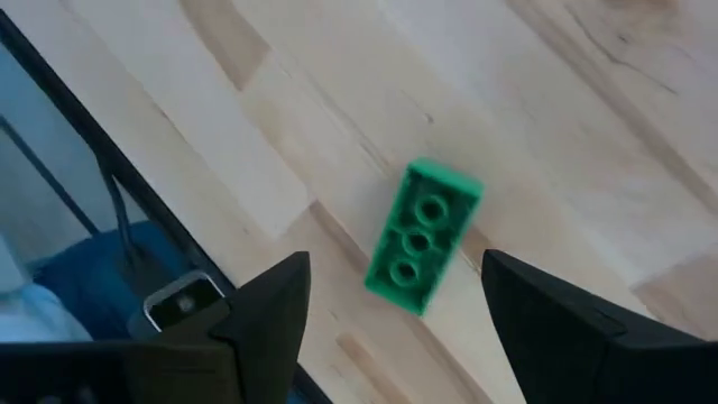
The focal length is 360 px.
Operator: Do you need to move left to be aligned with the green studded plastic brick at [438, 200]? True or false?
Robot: False.
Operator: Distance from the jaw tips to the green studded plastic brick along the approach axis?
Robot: 4.1 centimeters.
